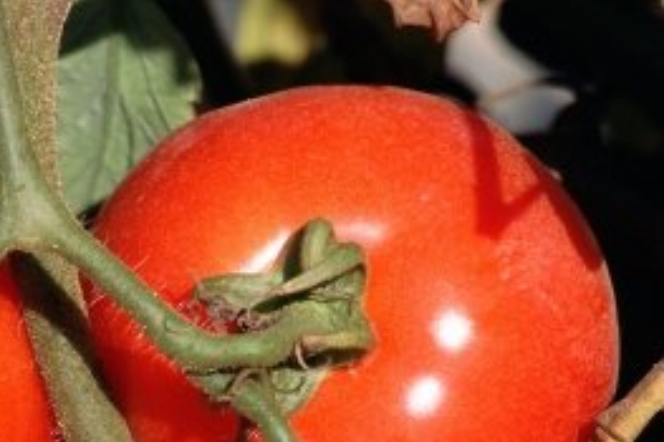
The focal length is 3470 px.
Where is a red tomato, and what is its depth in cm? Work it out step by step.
Position in the image: (430, 309)
Edges: (132, 173), (581, 435)
Span in pixels = sqrt((581 - 132)**2 + (435 - 173)**2) = 520 px
Real span ~ 7.2 cm
Depth = focal length * real span / span in pixels = 3470 * 7.2 / 520 = 48.0 cm
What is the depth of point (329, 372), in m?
0.475
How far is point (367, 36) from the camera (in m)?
0.642
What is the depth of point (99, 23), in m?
0.564
